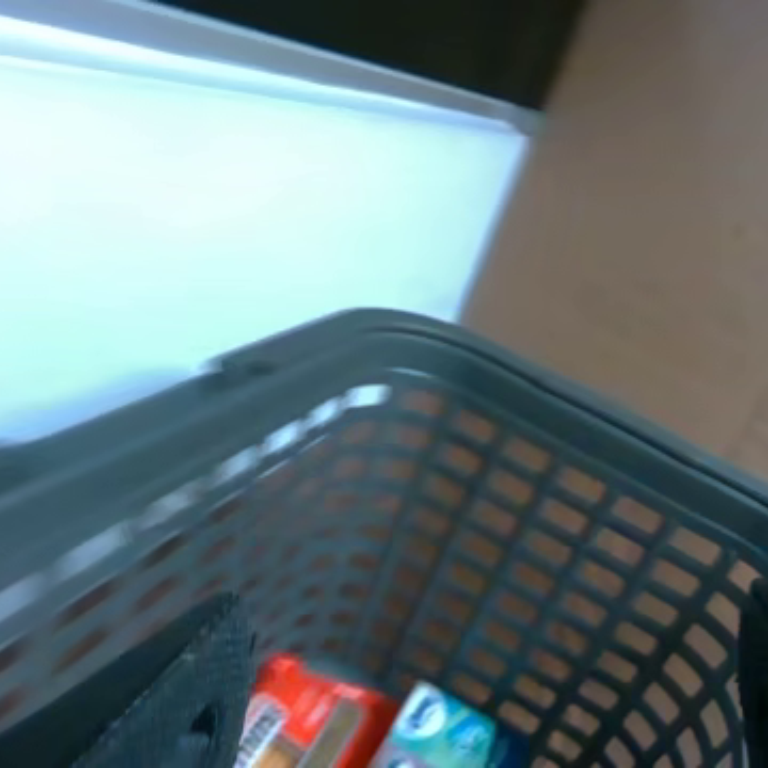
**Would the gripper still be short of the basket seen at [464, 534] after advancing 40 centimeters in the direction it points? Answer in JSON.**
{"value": false}

